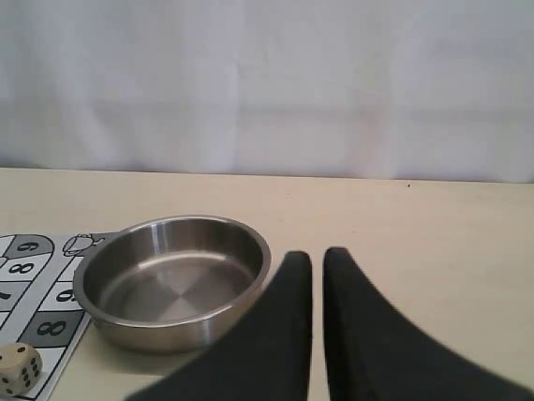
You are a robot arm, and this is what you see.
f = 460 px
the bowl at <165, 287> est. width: 16cm.
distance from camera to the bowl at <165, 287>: 48cm.
